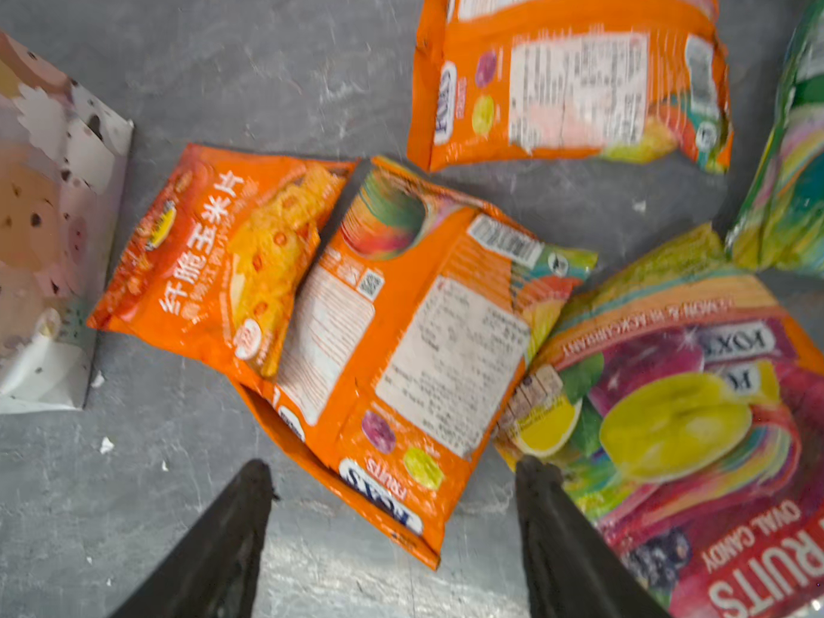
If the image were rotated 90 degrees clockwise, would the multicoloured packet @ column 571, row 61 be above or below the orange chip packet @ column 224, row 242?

below

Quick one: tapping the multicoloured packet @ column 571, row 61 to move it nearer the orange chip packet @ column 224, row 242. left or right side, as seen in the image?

right

